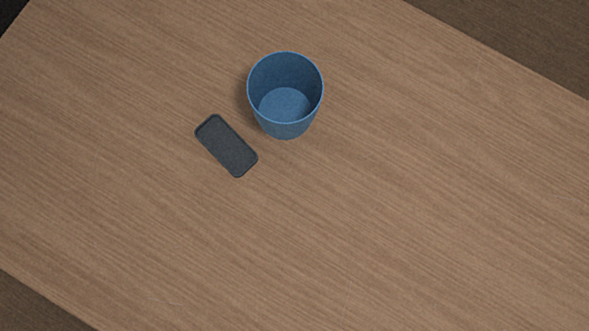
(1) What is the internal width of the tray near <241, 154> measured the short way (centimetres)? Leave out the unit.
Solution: 4
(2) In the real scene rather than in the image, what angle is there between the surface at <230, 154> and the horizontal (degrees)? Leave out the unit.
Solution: 0
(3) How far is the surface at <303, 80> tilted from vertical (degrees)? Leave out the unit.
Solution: 5
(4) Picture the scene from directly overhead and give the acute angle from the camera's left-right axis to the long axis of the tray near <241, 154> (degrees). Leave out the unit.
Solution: 46
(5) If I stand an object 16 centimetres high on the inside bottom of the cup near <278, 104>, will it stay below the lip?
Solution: No.
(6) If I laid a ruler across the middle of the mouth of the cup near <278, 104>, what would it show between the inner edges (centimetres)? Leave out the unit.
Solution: 8
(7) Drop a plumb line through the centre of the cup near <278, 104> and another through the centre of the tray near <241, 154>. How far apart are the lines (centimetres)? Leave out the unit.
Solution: 8
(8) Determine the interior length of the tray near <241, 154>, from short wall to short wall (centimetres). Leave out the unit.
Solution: 8
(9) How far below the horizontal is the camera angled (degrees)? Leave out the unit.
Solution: 78
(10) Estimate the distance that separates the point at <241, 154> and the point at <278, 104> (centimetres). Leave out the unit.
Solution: 8
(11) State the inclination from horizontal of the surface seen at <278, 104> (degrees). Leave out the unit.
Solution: 0
